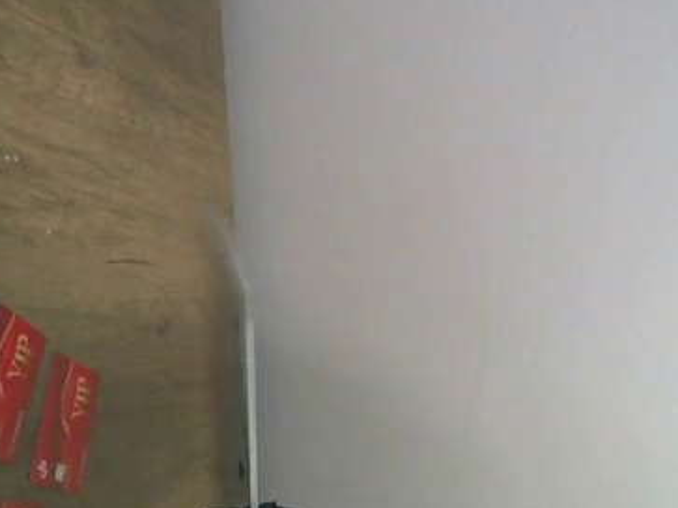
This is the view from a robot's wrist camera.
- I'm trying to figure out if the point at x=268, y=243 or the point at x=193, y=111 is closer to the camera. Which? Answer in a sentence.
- The point at x=193, y=111 is nearer the lens.
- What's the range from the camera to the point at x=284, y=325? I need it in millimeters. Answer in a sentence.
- The point at x=284, y=325 sits about 796 millimeters away.
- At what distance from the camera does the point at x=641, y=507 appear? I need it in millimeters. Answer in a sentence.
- It's 684 millimeters away.
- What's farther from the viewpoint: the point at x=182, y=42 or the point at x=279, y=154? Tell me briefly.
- The point at x=279, y=154.
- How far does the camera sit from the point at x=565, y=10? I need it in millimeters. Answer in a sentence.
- It's 744 millimeters away.
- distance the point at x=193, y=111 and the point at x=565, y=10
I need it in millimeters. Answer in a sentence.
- I get 372 millimeters.
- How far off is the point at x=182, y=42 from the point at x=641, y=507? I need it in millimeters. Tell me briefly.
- About 601 millimeters, straight-line.
